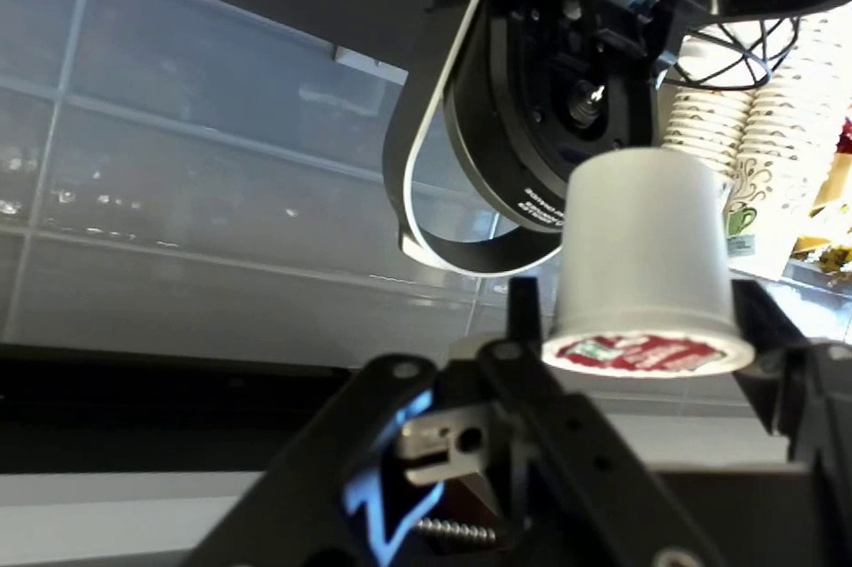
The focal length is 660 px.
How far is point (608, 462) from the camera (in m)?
0.087
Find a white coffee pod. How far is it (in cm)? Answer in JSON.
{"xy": [644, 237], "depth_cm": 14.6}
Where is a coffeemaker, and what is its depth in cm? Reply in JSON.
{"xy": [523, 148], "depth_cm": 26.6}
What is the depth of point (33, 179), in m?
0.490
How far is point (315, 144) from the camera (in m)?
0.592
